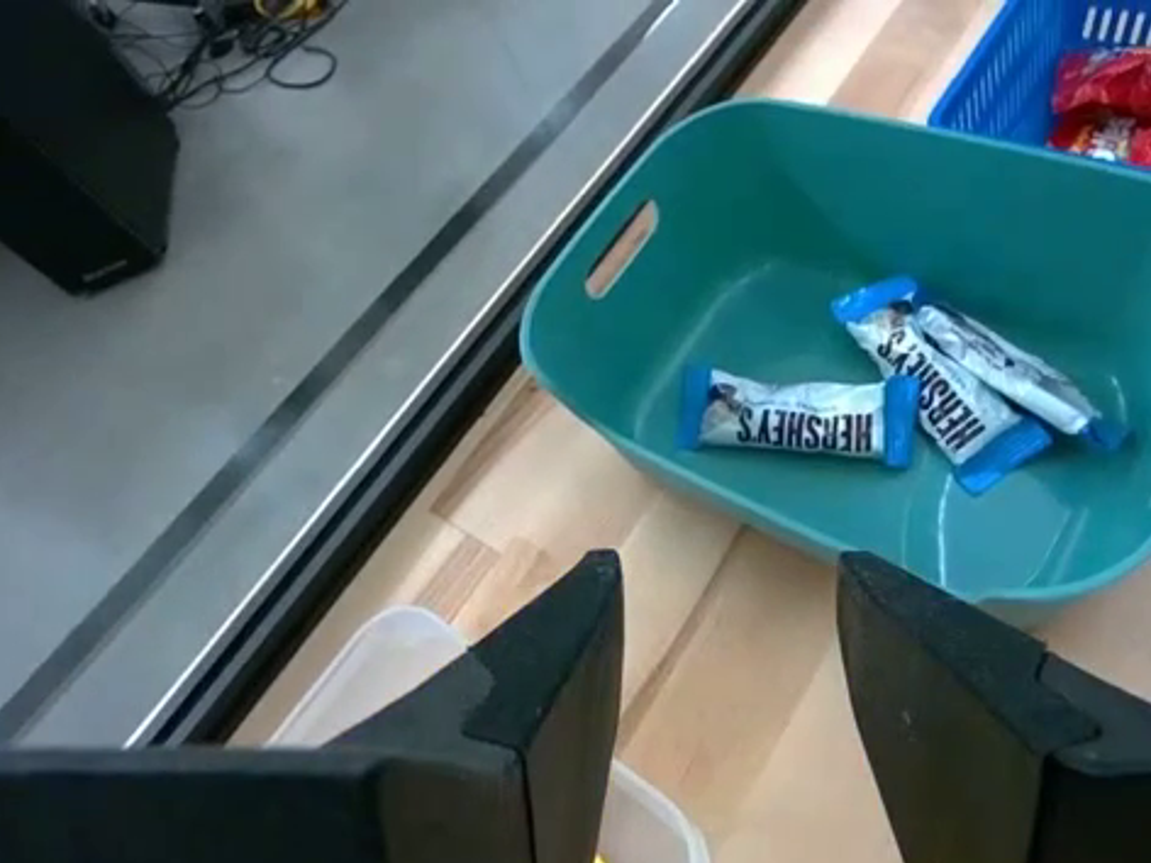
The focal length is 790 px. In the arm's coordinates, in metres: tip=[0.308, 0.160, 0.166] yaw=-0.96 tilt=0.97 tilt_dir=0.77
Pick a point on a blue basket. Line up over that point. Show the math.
Blue basket: pixel (991, 106)
Going straight down, the gripper lands at: (823, 807)
Error right in the picture ≈ 0.107 m
Error up in the picture ≈ 0.267 m
Picture right, in the arm's axes = (cos(yaw), sin(yaw)) = (cos(-0.96), sin(-0.96)) = (0.574, -0.819)
Picture up, in the arm's axes = (-sin(yaw), cos(yaw)) = (0.819, 0.574)
Move = error right × picture right + error up × picture up = 0.107 × (0.574, -0.819) + 0.267 × (0.819, 0.574) = (0.280, 0.066) m
Goal = tip + move = (0.308, 0.160) + (0.280, 0.066) = (0.588, 0.226) m
Distance to move = √(0.280² + 0.066²) = 0.288 m
Lined up already (within 0.02 m)? 0.288 ≥ 0.02, so no
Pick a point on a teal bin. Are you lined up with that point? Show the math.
Teal bin: pixel (786, 203)
Going straight down, the gripper lands at: (823, 807)
Error right in the picture ≈ 0.016 m, ignoring height (the point only appears left of the landing spot because of the viewpoint)
Error up in the picture ≈ 0.221 m
Picture right, in the arm's axes = (cos(yaw), sin(yaw)) = (cos(-0.96), sin(-0.96)) = (0.574, -0.819)
Picture up, in the arm's axes = (-sin(yaw), cos(yaw)) = (0.819, 0.574)
Move = error right × picture right + error up × picture up = 0.016 × (0.574, -0.819) + 0.221 × (0.819, 0.574) = (0.190, 0.114) m
Goal = tip + move = (0.308, 0.160) + (0.190, 0.114) = (0.498, 0.274) m
Distance to move = √(0.190² + 0.114²) = 0.222 m
Lined up (within 0.02 m)? 0.222 ≥ 0.02, so no
